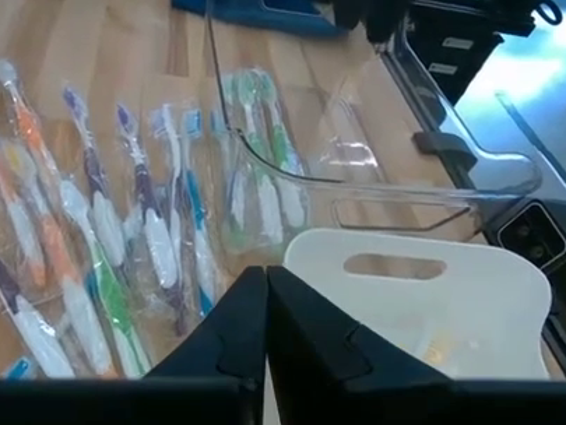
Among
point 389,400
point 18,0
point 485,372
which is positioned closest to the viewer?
point 389,400

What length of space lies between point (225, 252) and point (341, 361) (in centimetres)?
23.1

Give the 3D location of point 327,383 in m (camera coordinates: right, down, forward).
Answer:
(0.006, 0.023, 0.063)

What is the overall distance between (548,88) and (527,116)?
0.44 meters

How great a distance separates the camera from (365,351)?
0.07 metres

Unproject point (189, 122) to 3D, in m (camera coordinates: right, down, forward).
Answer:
(-0.077, -0.074, 0.363)

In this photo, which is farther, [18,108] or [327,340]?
[18,108]

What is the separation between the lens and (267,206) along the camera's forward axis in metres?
0.32

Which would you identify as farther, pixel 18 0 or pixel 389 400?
pixel 18 0

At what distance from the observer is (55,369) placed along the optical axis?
0.677 ft

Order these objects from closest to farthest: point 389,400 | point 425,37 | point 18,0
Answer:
point 389,400
point 18,0
point 425,37

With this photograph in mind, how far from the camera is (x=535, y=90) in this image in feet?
8.61

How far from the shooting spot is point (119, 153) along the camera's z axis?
32.9 cm

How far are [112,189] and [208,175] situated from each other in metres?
0.07

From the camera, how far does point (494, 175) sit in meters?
0.43

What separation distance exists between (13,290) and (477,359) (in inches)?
10.32

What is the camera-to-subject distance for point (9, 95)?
336 mm

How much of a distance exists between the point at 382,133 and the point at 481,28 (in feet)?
1.18

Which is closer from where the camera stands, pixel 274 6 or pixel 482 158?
pixel 482 158

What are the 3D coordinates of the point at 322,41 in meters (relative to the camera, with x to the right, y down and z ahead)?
(0.044, -0.201, 0.537)

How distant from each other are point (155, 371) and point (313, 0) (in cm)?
60.2

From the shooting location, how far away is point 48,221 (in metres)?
0.26

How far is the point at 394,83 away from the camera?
1.679ft
